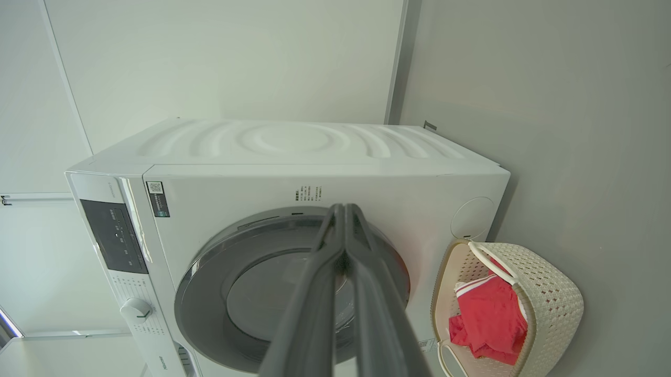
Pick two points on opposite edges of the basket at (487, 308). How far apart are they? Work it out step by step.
Actual span ≈ 27.1 cm
Opposite edges: (431, 308), (583, 308)
Span in pixels = 583 − 431 = 152 px
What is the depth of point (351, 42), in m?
0.850
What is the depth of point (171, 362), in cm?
57.0
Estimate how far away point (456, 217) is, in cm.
50.7
